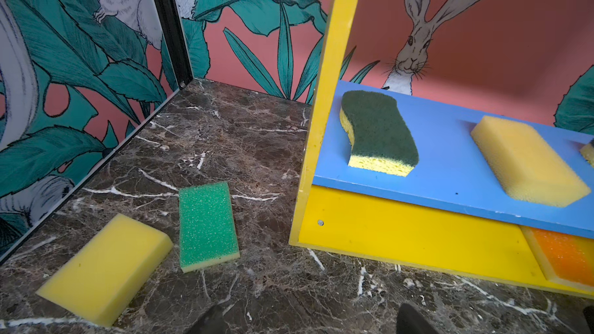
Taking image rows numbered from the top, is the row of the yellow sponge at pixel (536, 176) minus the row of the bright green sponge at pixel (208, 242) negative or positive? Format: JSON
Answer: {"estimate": "negative"}
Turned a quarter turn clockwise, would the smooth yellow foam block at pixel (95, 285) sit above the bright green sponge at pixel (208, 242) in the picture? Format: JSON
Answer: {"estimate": "yes"}
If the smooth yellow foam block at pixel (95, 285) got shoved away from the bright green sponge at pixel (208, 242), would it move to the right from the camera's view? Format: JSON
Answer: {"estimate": "no"}
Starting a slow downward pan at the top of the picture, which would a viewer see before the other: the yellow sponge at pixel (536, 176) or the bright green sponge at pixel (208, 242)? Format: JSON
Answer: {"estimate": "the yellow sponge"}
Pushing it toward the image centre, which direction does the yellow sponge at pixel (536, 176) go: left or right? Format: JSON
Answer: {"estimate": "left"}
